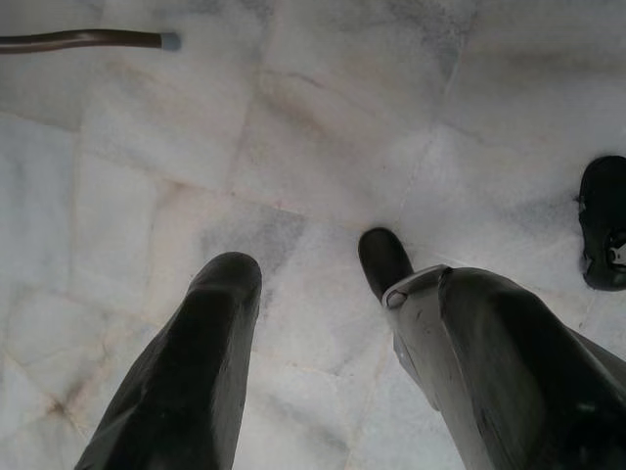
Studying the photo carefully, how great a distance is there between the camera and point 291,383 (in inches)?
26.13

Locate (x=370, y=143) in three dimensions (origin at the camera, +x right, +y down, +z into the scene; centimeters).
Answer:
(8.1, -13.6, 59.4)

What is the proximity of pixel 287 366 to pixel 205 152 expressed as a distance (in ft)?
1.23

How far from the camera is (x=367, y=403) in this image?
2.132 ft

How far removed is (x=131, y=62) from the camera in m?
0.62

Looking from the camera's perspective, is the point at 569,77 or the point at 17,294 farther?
the point at 17,294

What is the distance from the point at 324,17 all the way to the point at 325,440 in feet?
2.20

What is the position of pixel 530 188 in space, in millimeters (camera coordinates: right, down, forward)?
(315, -67, 578)

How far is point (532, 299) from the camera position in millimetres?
75

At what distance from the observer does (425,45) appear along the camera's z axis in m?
0.56

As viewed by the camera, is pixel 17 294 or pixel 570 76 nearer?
pixel 570 76

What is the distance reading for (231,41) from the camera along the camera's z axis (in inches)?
23.29

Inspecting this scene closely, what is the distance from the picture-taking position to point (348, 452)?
665mm

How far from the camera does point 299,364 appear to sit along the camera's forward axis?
658 mm

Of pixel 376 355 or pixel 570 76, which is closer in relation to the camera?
pixel 570 76

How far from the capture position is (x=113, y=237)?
67.5cm

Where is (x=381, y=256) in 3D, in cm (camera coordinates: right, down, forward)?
(9.7, 3.2, 58.8)

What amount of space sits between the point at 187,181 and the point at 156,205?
69mm

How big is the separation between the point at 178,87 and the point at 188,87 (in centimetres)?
1.6

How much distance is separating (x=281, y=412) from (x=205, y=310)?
671mm

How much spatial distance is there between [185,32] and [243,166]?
0.22 m
